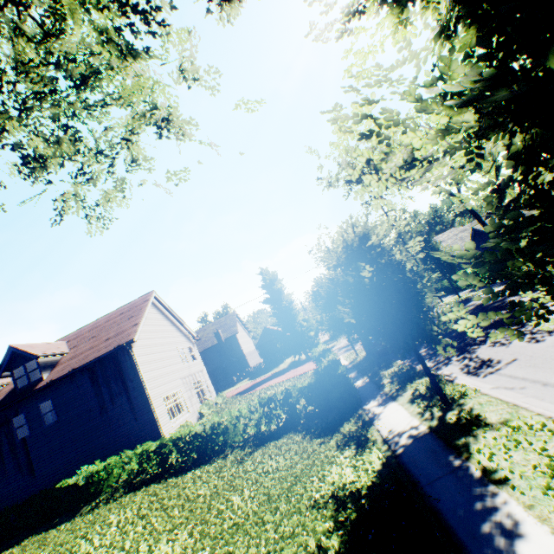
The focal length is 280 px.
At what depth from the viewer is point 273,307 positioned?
4091 centimetres

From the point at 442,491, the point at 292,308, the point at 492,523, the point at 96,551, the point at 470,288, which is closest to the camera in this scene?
the point at 492,523

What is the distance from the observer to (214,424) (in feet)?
43.6

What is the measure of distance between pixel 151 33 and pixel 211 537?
1050 cm

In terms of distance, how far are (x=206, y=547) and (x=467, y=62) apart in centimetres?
963

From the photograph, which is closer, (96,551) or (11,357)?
(96,551)

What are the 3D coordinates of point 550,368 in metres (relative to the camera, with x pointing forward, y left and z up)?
(7.65, -7.54, -2.52)

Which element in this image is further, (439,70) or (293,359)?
(293,359)

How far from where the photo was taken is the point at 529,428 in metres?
5.70

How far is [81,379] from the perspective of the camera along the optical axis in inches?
715

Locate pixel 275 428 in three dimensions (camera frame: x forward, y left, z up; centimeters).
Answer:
(1301, 6, -713)

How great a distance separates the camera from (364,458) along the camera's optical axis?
7.77 metres

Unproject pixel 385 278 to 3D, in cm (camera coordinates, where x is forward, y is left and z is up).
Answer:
(758, -297, -4)

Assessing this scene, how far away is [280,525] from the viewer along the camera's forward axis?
20.8 feet

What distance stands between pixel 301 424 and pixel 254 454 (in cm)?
252

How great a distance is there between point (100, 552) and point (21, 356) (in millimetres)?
16980

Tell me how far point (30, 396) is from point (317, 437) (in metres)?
19.5

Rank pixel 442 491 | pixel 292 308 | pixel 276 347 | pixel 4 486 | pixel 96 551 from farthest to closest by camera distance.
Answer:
pixel 276 347 > pixel 292 308 > pixel 4 486 > pixel 96 551 > pixel 442 491

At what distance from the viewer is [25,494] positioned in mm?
17219

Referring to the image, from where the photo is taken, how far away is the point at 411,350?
8.63 m

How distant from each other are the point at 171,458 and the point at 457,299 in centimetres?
2485

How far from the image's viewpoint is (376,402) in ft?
36.5

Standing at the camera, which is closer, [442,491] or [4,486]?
[442,491]
